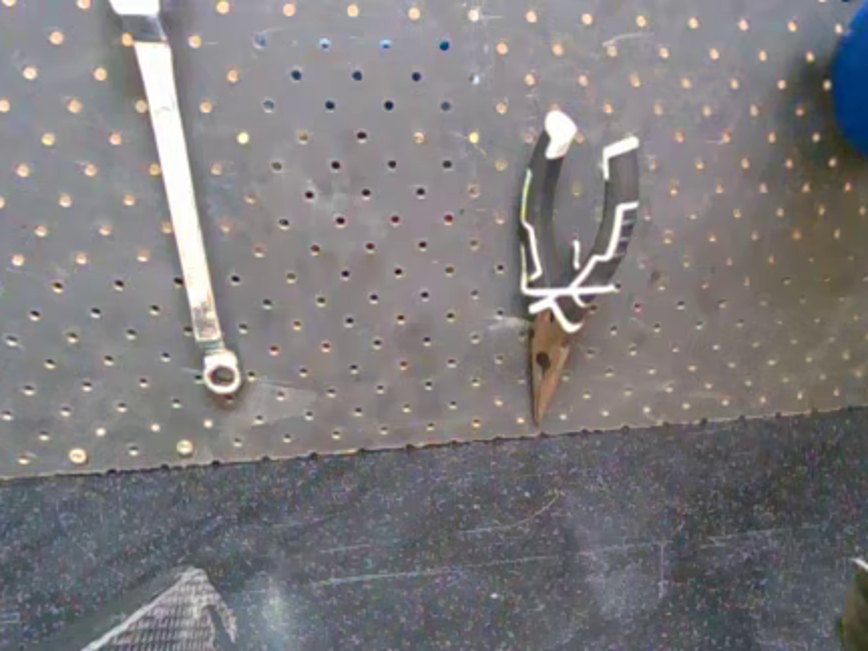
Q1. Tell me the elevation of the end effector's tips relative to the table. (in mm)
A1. The tool tip's height over the table is 151 millimetres.

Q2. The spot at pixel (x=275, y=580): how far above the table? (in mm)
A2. Relative to the table, the height of the spot at pixel (x=275, y=580) is 0 millimetres.

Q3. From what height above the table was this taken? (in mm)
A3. The camera is 230 millimetres above the table.

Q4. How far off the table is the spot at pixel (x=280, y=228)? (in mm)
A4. Measured up from the table, the spot at pixel (x=280, y=228) is at 128 millimetres.

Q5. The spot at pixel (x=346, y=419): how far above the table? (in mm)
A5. Measured up from the table, the spot at pixel (x=346, y=419) is at 22 millimetres.

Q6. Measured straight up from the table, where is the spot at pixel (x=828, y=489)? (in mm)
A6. Relative to the table, the height of the spot at pixel (x=828, y=489) is 0 millimetres.

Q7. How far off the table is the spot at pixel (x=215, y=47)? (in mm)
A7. Measured up from the table, the spot at pixel (x=215, y=47) is at 205 millimetres.

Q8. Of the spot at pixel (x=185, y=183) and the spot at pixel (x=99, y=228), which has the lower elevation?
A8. The one that's lower is the spot at pixel (x=99, y=228).

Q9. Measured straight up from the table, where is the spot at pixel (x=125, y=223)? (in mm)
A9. Relative to the table, the height of the spot at pixel (x=125, y=223) is 132 millimetres.

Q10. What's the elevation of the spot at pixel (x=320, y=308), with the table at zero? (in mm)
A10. Relative to the table, the height of the spot at pixel (x=320, y=308) is 87 millimetres.

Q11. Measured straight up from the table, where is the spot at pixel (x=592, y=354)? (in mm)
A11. Relative to the table, the height of the spot at pixel (x=592, y=354) is 52 millimetres.

